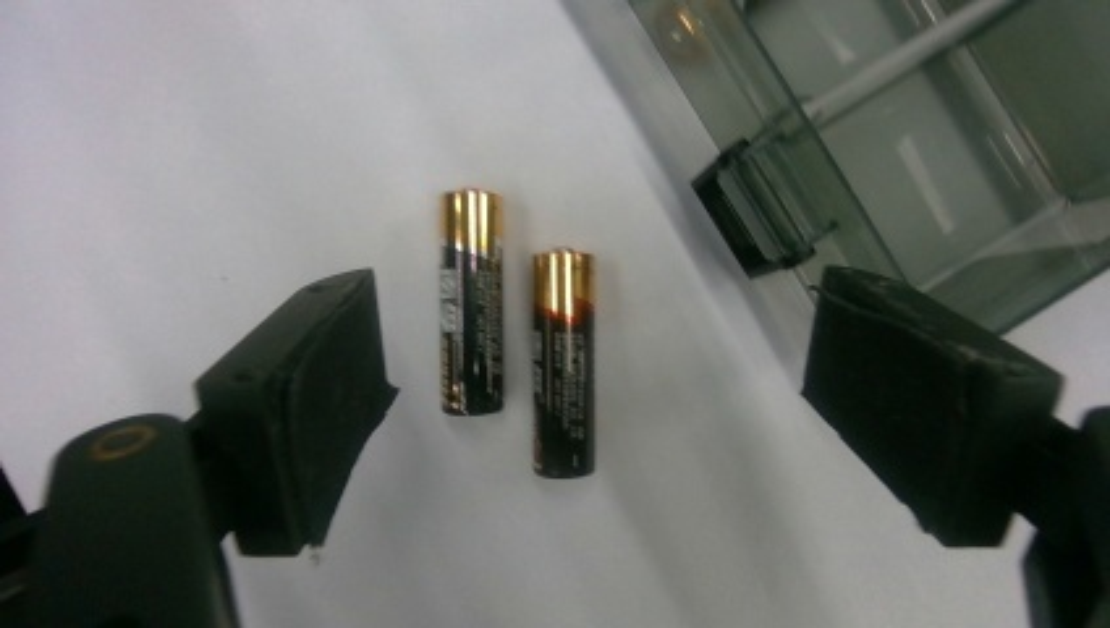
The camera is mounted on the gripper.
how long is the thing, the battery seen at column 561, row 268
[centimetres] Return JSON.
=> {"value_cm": 4.9}
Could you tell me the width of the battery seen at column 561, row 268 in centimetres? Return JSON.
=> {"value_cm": 1.3}
